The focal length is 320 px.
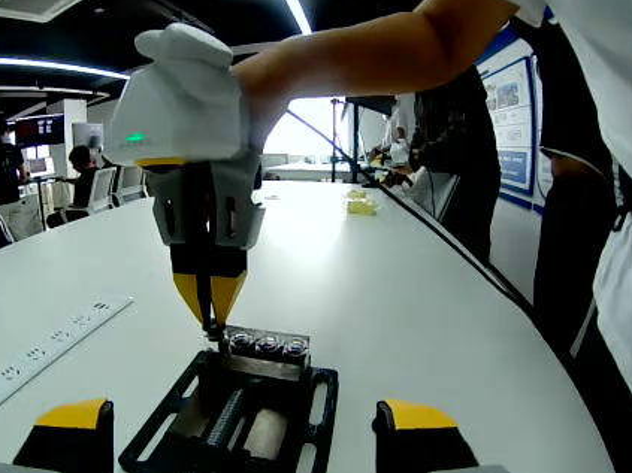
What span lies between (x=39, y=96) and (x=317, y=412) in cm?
795.1

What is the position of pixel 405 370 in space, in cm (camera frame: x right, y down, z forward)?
(9.4, 12.9, 28.3)

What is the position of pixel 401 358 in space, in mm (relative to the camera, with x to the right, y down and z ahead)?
(93, 123, 301)

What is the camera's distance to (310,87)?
0.227m

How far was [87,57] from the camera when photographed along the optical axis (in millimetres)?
3506

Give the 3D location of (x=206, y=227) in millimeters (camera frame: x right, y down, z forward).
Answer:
(-81, -7, 224)

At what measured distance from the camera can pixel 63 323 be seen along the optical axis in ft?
0.950

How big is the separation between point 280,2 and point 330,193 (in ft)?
11.415

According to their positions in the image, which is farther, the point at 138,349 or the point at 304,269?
the point at 304,269

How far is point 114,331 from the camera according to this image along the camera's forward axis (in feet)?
0.978

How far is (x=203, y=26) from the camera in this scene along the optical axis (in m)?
3.712

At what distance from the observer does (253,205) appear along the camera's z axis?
201mm

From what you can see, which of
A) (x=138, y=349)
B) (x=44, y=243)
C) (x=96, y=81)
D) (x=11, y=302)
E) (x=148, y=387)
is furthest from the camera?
(x=96, y=81)

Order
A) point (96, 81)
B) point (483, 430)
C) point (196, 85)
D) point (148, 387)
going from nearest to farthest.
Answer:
point (196, 85), point (483, 430), point (148, 387), point (96, 81)

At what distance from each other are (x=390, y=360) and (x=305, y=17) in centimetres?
387.7

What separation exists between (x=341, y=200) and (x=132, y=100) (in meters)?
1.165

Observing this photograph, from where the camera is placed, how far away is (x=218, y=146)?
0.157 meters

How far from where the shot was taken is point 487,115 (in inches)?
36.74

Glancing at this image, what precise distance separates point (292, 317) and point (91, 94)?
767.9 centimetres

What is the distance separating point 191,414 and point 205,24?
5049 mm

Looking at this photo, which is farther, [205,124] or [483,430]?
[483,430]

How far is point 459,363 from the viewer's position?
293 mm

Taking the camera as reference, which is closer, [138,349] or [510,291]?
[138,349]
